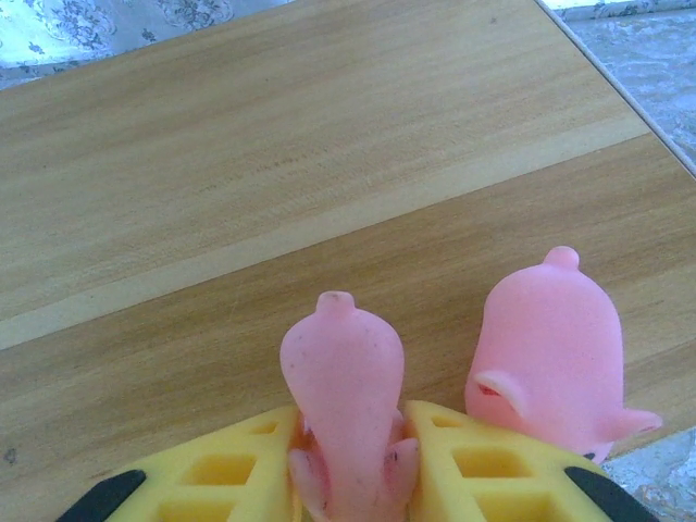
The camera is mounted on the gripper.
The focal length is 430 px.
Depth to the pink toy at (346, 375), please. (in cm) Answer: 8.3 centimetres
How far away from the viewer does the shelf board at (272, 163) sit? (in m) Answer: 0.144 metres
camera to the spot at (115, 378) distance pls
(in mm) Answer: 116 millimetres
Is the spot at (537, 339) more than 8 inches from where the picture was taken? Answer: no
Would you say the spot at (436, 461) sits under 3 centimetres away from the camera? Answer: no
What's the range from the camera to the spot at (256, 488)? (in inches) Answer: 2.3 inches
